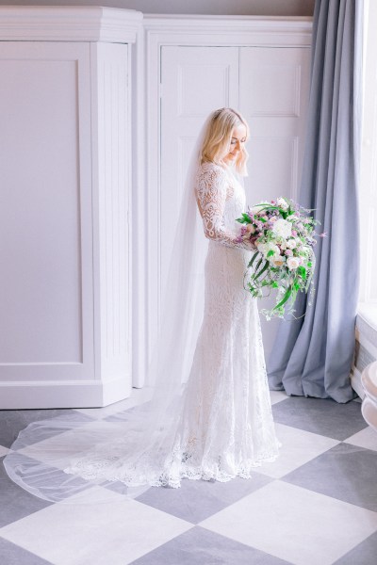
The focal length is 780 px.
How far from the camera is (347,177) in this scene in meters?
4.29

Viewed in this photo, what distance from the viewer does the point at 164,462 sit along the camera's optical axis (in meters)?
3.48

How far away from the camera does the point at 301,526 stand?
3.03 meters

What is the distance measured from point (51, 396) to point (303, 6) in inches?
106

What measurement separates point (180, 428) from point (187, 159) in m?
1.73

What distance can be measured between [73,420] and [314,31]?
8.30 feet

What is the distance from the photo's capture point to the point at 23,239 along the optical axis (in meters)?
4.22

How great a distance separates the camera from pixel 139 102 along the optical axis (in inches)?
175

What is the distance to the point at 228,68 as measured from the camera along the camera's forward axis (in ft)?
14.8

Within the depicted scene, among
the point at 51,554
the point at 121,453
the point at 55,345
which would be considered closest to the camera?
the point at 51,554

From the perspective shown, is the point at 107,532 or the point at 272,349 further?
the point at 272,349

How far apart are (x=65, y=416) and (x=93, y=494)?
3.18 feet

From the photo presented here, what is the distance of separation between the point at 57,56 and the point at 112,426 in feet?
6.36

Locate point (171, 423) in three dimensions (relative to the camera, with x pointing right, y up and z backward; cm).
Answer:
(-8, -67, -369)

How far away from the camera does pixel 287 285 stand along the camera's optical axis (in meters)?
3.43

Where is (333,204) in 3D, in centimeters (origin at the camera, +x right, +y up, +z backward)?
(80, 43, -433)

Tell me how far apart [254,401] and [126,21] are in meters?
2.12

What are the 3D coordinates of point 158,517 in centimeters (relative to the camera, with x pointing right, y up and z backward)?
(-12, -93, -310)

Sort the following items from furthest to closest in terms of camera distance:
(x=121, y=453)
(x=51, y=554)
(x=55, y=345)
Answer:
(x=55, y=345), (x=121, y=453), (x=51, y=554)

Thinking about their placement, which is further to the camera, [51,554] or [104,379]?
[104,379]

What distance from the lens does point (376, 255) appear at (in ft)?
15.0

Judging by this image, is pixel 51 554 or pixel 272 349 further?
pixel 272 349

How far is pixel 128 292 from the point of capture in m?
4.50
